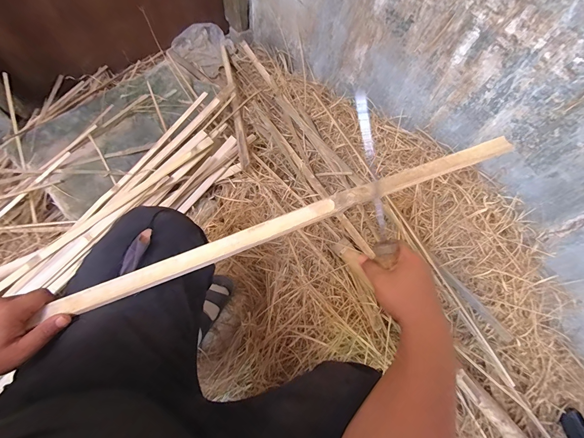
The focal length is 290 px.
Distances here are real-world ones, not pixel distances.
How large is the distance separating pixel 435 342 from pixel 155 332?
35.1cm

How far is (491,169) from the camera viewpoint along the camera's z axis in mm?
695

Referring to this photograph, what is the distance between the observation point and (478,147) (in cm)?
43.4

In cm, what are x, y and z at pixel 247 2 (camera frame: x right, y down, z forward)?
(-16.7, -81.9, 110.0)

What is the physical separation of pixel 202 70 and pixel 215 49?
0.336 feet

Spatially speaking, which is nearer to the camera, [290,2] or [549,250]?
[549,250]

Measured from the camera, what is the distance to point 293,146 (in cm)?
93.6

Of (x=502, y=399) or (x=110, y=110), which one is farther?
(x=110, y=110)

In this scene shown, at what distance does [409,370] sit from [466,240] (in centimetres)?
51.3

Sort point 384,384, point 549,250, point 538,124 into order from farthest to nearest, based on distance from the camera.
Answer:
point 549,250 → point 538,124 → point 384,384

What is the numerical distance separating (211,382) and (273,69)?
3.491 ft

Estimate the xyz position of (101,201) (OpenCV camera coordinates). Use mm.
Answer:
(-521, -48, 798)

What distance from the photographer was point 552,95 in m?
0.528

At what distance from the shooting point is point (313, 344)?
678mm

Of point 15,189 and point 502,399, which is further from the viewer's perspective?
point 15,189

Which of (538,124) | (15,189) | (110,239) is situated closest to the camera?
(110,239)

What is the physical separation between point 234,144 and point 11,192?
1.988 feet

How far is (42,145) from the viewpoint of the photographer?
2.713 feet

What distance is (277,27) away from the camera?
42.34 inches

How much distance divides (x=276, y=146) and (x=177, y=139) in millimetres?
292

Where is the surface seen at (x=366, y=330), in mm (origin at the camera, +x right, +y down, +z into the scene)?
(175, 263, 687)

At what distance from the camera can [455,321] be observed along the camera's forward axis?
0.705 meters

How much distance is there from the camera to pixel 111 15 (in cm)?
97.0
